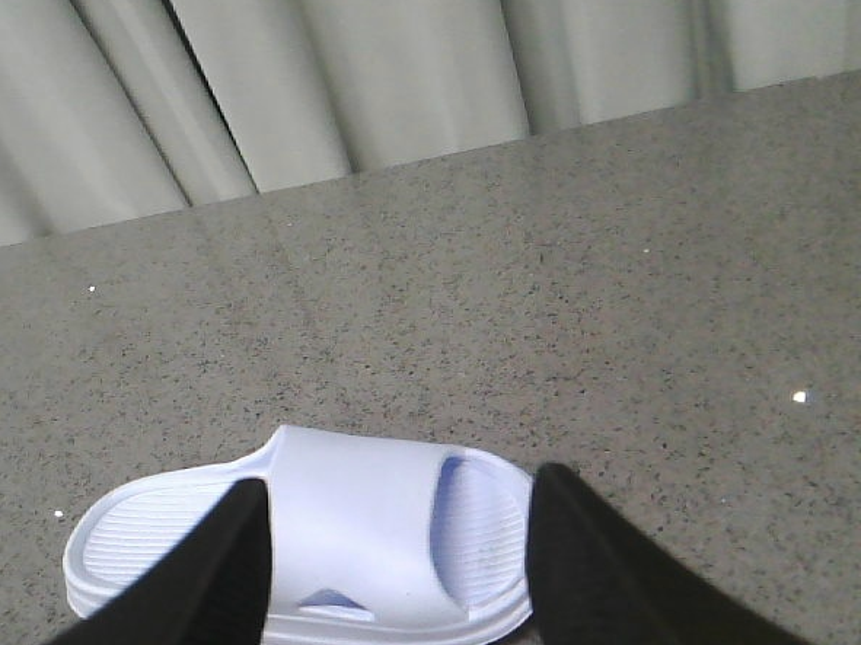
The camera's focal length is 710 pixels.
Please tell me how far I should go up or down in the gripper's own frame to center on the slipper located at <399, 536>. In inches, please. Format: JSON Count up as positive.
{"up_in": -4.4}
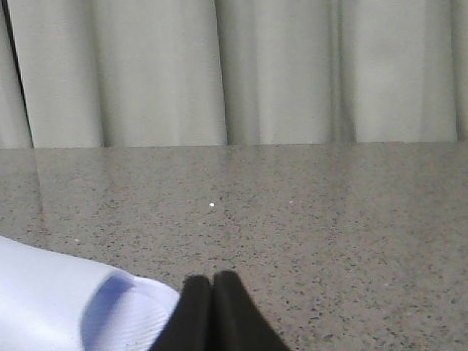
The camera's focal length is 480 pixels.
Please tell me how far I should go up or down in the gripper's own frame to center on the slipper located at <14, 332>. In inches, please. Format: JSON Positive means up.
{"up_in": -2.7}
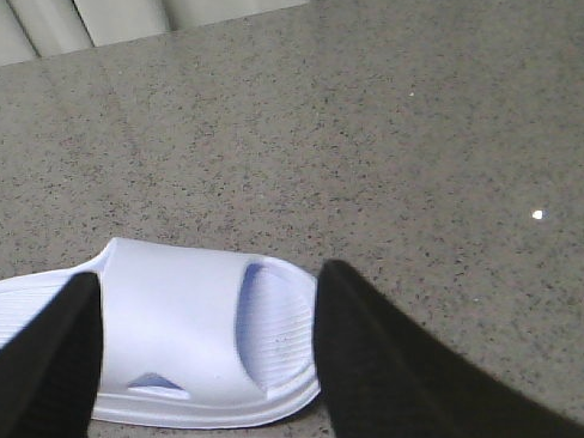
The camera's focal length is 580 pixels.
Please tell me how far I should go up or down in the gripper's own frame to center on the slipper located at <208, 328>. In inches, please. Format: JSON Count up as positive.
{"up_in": -4.5}
